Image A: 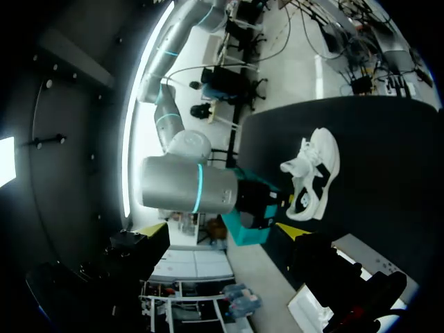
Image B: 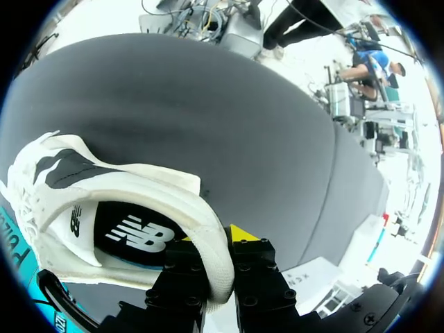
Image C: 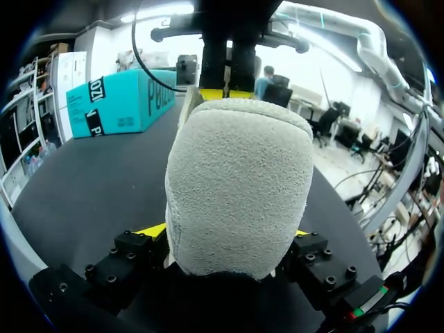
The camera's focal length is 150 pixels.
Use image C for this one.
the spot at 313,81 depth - 2.7m
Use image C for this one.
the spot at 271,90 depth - 1.8m
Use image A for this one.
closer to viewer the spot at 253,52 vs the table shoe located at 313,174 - the table shoe located at 313,174
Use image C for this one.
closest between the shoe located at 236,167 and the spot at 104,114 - the shoe located at 236,167
